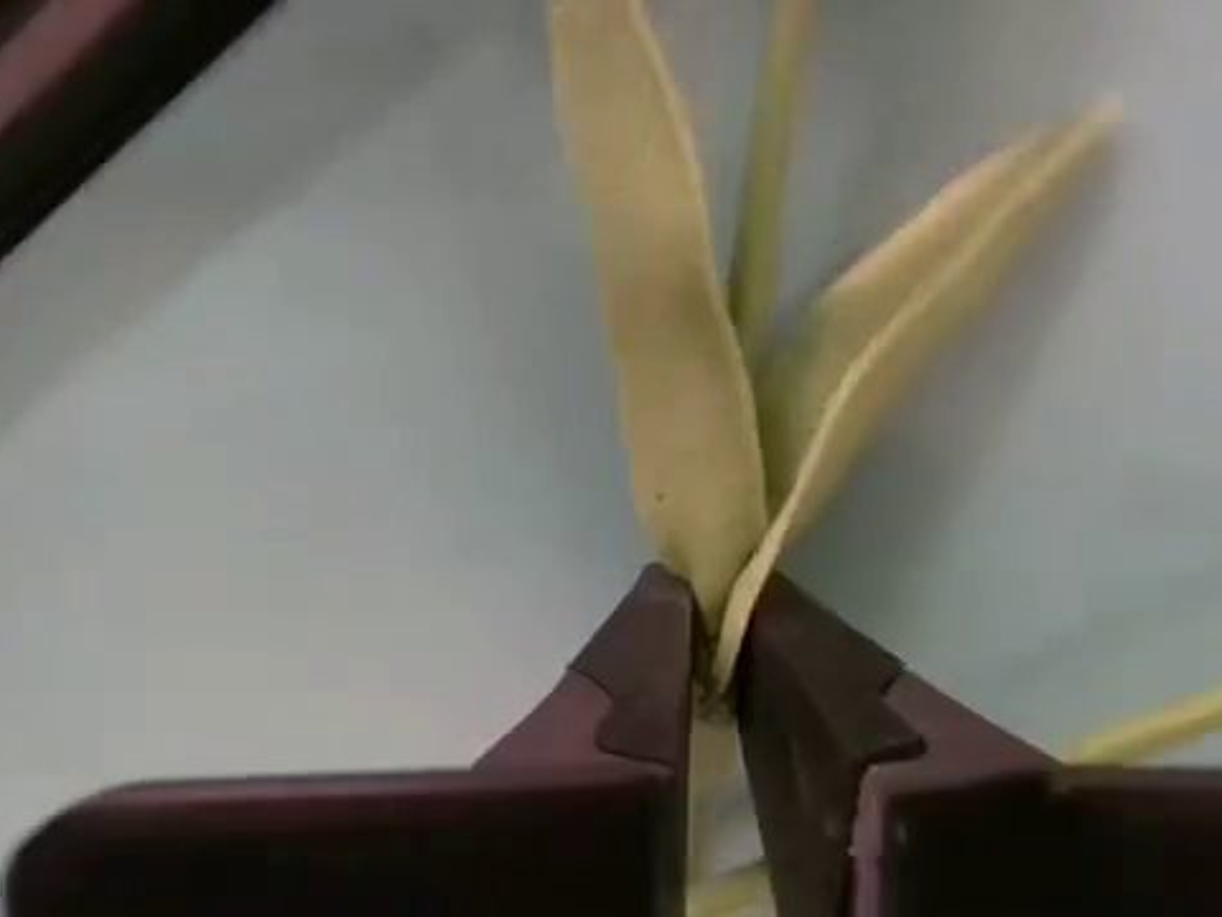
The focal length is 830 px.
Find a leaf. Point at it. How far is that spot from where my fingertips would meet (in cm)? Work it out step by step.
Where the fingertips would meet: pixel (730, 598), depth: about 10.9 cm
Leaf: pixel (688, 419), depth: about 11.1 cm
Ahead = object depth - fingertip depth = 11.1 - 10.9 = 0.2 cm
Right of the fingertips: about -0.5 cm
Down from the fingertips: about -2.4 cm
Distance = sqrt(ahead^2 + right^2 + down^2) = sqrt(0.2^2 + (-0.5)^2 + (-2.4)^2) = 2.5 cm
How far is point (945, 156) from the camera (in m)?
0.106
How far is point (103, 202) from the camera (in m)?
0.126
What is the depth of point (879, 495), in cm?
11.2
